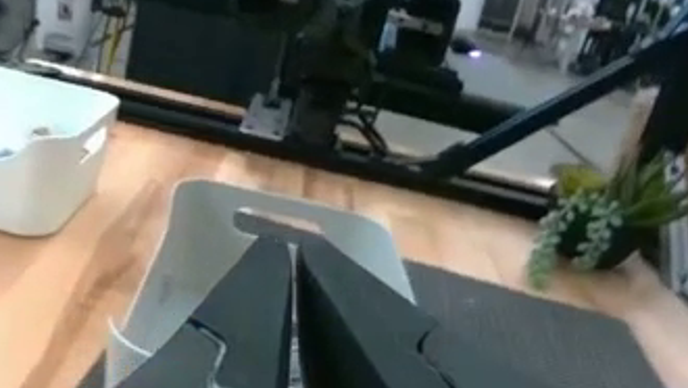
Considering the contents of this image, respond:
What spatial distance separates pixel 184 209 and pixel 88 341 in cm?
10.6

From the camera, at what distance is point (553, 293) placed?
0.663 meters

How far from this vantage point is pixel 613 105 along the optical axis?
85.7 centimetres

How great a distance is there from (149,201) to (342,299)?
1.771ft

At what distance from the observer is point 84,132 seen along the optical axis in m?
0.484

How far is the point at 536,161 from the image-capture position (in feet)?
2.957

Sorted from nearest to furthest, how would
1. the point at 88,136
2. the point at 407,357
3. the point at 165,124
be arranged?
the point at 407,357, the point at 88,136, the point at 165,124

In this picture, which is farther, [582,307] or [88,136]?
[582,307]

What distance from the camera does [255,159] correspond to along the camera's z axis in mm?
756

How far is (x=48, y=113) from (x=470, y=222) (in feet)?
1.485

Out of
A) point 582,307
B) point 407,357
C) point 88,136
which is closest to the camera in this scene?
point 407,357

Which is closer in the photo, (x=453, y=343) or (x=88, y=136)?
(x=453, y=343)

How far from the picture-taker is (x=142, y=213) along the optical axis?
56.9cm

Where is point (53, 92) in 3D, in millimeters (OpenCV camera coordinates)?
(-267, -92, 582)

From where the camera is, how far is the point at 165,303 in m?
0.447

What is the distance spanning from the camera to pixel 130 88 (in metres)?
0.842

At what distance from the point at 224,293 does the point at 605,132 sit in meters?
0.850

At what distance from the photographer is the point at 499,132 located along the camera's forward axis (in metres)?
0.844

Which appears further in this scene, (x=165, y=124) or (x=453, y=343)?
(x=165, y=124)

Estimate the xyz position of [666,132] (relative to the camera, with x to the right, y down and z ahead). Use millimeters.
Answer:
(356, -72, 824)

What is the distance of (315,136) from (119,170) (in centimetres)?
26.9

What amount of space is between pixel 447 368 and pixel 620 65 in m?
0.814

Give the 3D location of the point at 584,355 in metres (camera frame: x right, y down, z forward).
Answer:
(0.181, 0.123, 0.567)
